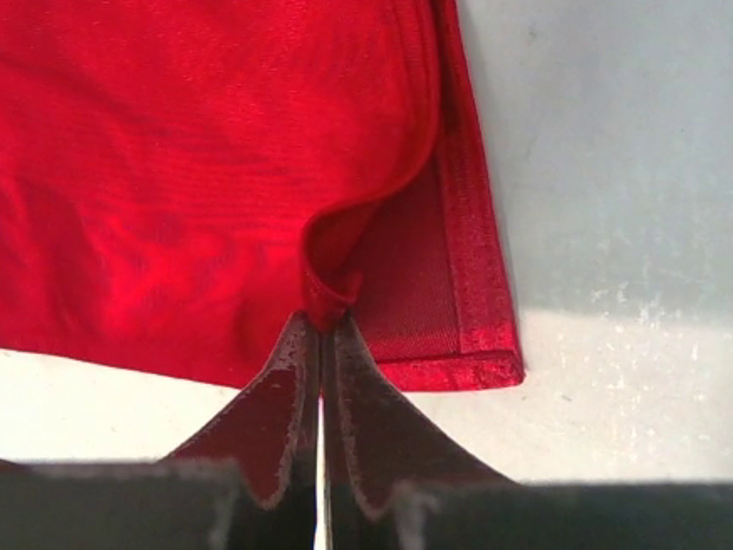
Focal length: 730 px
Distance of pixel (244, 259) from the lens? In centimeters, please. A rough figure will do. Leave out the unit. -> 17
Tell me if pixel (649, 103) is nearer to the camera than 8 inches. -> yes
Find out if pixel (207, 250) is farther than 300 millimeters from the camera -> no
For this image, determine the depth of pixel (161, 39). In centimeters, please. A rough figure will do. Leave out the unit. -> 14
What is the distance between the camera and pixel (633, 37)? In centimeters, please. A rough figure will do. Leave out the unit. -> 10
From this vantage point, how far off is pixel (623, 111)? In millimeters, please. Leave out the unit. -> 109
